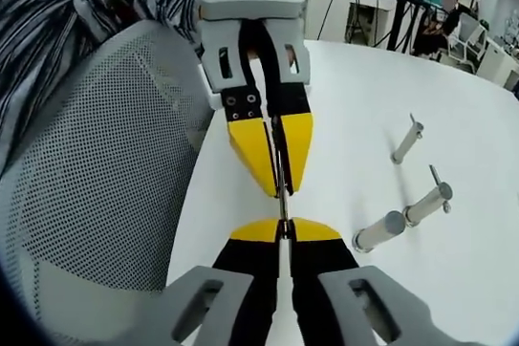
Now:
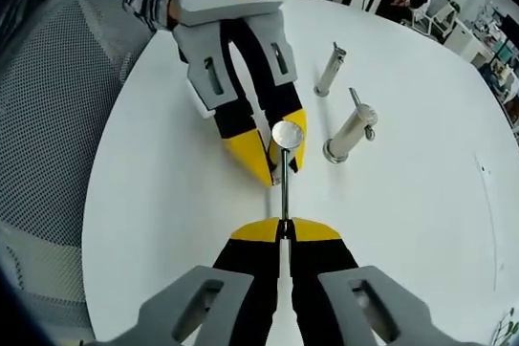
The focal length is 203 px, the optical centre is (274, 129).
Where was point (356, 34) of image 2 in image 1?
[414, 88]
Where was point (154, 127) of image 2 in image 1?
[246, 201]
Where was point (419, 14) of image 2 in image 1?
[453, 41]
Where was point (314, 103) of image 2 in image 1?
[392, 171]
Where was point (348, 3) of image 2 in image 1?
[392, 49]
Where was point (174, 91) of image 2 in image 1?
hidden
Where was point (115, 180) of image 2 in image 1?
[206, 252]
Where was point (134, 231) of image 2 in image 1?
hidden
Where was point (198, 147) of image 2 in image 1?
hidden
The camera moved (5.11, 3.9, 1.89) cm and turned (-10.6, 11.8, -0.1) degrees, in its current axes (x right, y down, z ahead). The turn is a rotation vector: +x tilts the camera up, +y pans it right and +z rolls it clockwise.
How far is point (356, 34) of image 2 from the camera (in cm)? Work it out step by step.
Match in image 1: (414, 88)
Lens distortion: too large to triangulate
Estimated depth ≈ 35.0 cm
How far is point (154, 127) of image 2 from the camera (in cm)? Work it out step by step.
Match in image 1: (246, 201)
Lens distortion: too large to triangulate
Estimated depth ≈ 17.8 cm
